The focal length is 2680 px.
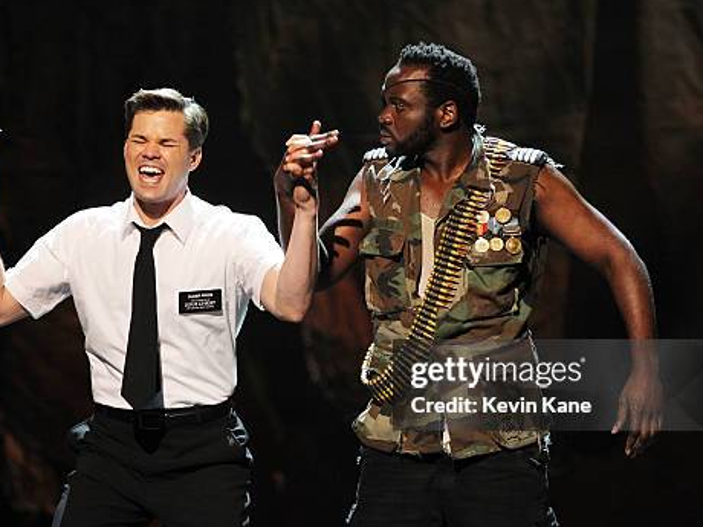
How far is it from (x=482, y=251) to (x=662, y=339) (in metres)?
1.94

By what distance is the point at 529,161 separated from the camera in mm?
7781

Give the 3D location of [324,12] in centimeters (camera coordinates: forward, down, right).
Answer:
(964, -90, -10)

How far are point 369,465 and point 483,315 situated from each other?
21.9 inches

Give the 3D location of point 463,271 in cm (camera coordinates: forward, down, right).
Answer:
(767, 2, 32)

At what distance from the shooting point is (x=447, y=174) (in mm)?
7894

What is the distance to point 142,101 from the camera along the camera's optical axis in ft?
25.9

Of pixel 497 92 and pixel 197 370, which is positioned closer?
pixel 197 370

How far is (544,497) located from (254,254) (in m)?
1.10

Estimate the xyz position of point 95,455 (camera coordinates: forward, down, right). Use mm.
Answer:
(7732, 557, -740)

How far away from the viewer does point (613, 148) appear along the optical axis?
9386 mm

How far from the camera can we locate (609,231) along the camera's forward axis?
7.75 metres

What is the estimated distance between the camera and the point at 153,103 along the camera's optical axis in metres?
7.90

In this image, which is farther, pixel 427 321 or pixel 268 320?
pixel 268 320

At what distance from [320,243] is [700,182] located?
1963mm

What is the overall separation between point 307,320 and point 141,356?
7.29ft

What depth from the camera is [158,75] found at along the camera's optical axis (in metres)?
9.84

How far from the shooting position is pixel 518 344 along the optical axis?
771 centimetres

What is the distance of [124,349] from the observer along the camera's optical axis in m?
7.80

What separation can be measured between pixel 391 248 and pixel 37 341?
275 centimetres
